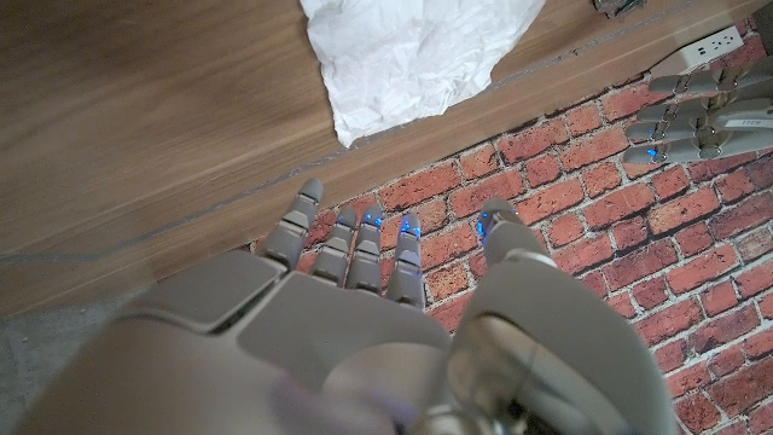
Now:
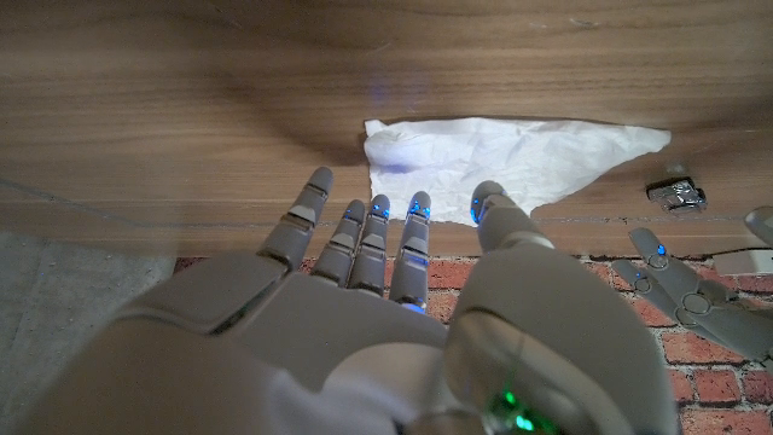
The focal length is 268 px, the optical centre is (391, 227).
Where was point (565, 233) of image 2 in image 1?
[522, 94]
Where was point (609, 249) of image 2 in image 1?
[560, 99]
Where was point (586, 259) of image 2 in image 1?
[543, 119]
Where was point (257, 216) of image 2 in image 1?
[222, 191]
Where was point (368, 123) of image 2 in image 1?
[304, 1]
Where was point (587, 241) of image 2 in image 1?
[541, 95]
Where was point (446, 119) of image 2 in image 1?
out of view
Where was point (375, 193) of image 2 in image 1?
[335, 108]
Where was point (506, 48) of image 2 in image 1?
out of view
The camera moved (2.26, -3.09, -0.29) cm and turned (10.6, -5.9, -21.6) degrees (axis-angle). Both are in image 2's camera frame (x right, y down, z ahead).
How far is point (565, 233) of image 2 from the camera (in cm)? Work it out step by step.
Same point in image 1: (522, 94)
Lens distortion: small, but non-square pixels can throw off triangulation
Depth by eye ≈ 43.3 cm
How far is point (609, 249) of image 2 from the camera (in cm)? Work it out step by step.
Same point in image 1: (560, 99)
Lens distortion: small, but non-square pixels can throw off triangulation
Depth by eye ≈ 56.0 cm
